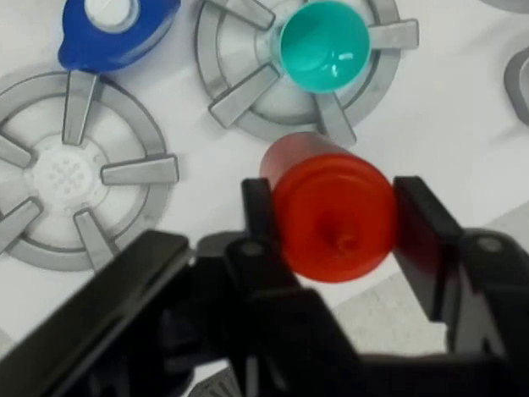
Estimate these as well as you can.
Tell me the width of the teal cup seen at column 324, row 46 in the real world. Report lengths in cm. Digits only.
4.8
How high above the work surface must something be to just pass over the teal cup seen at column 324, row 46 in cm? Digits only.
7.8
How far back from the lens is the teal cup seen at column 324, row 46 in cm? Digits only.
33.0
